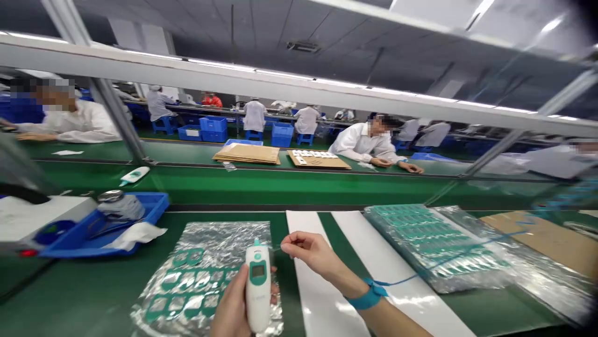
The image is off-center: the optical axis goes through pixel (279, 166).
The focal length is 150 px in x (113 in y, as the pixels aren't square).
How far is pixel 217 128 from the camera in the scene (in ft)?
9.847

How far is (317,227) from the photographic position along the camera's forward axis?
46.6cm

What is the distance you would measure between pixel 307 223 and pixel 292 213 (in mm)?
61

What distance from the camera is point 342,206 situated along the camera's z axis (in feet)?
1.828

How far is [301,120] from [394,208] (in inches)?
129.37

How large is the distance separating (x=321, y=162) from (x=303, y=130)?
2.458 meters

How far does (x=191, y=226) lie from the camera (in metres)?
0.416

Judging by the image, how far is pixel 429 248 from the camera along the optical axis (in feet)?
1.224

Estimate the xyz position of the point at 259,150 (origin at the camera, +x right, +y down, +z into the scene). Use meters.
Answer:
(-0.133, -0.144, 0.969)

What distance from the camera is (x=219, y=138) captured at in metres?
3.186

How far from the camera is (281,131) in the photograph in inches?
123.56

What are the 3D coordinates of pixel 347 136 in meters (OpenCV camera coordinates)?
(0.580, -0.338, 1.241)

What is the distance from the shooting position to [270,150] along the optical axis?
0.992m

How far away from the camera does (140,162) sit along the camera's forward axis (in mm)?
719

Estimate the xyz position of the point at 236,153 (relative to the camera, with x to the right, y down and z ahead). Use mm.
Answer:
(-260, -103, 882)

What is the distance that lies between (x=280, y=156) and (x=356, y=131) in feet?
2.355
